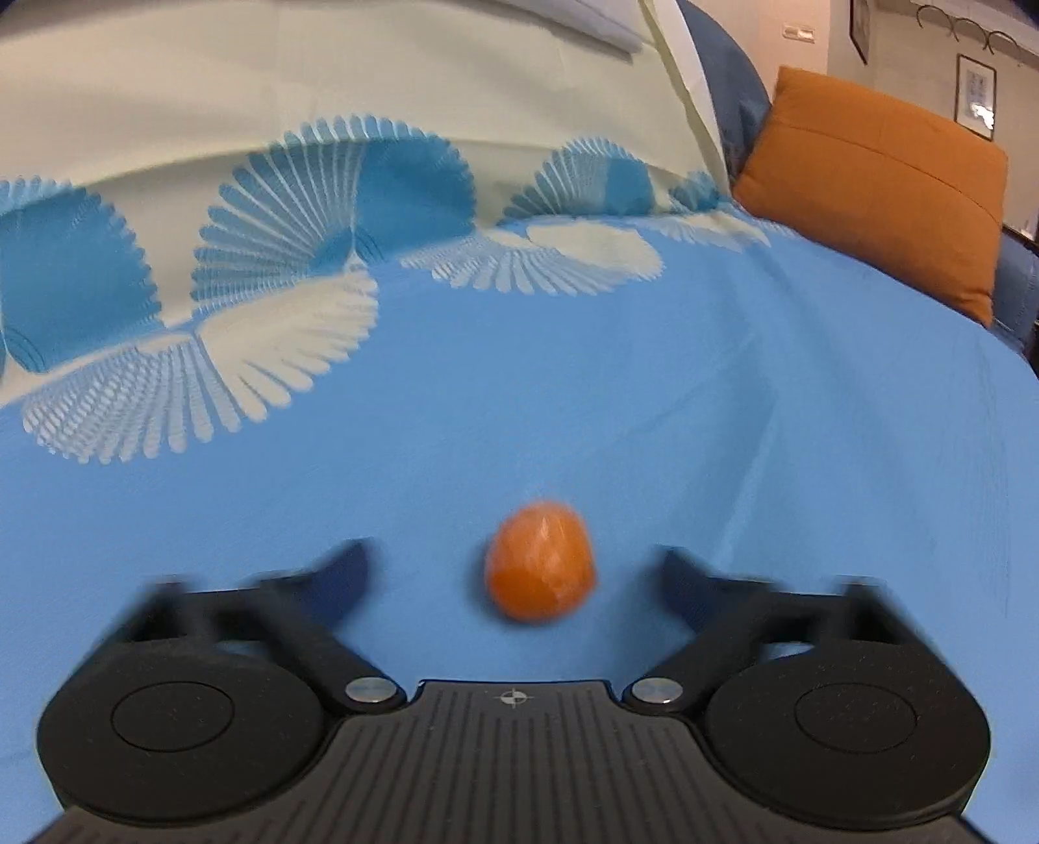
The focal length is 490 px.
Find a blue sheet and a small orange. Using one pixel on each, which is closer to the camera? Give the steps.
Blue sheet: pixel (763, 406), depth ≈ 23.1 cm
Small orange: pixel (539, 567), depth ≈ 13.4 cm
Compare the depths: 13.4 < 23.1
Closer: small orange
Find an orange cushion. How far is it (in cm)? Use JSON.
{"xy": [875, 177], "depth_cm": 57.1}
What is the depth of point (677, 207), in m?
0.642
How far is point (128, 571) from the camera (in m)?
0.131
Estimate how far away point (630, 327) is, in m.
0.297
